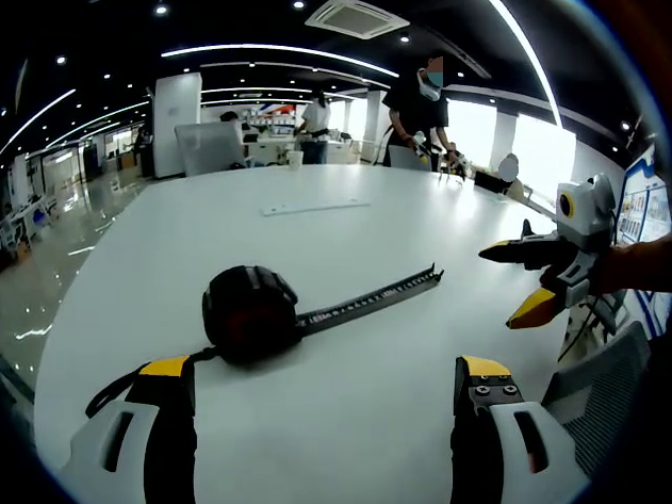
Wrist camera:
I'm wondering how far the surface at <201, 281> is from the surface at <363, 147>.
Measured point to point, the surface at <363, 147> and the surface at <201, 281> are 6154 mm apart.

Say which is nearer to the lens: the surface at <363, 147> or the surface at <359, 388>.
Between the surface at <363, 147> and the surface at <359, 388>, the one that comes first in depth is the surface at <359, 388>.

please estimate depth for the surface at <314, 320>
The distance from the camera to the surface at <314, 320> is 235 mm.

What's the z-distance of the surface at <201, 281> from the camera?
From the look of it, the surface at <201, 281> is 287 mm from the camera.

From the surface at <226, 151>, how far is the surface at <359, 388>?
The surface at <226, 151> and the surface at <359, 388> are 1278 mm apart.

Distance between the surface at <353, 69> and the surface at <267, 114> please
The straight-line distance between the surface at <353, 69> and the surface at <267, 114> is 2583 mm.

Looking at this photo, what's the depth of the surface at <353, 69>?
The estimated depth of the surface at <353, 69> from the camera is 4014 mm.

